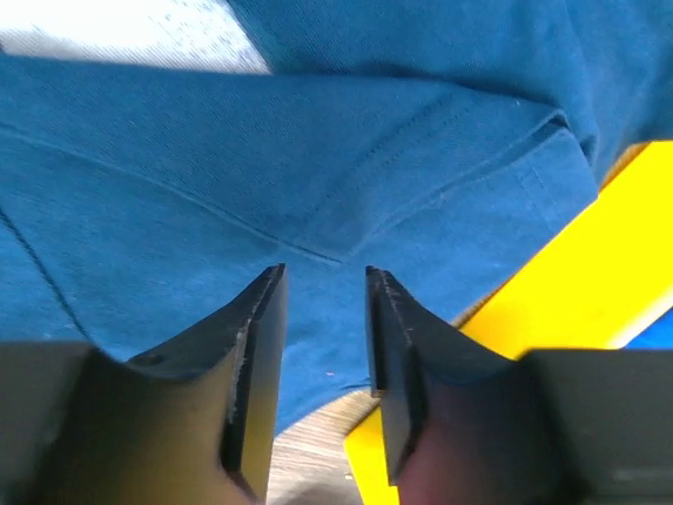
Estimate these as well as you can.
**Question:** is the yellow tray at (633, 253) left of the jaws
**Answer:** no

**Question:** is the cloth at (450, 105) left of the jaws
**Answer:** no

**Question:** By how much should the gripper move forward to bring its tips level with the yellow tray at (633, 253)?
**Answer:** 4.2 centimetres

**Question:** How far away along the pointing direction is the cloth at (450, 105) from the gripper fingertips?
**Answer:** 4.8 centimetres

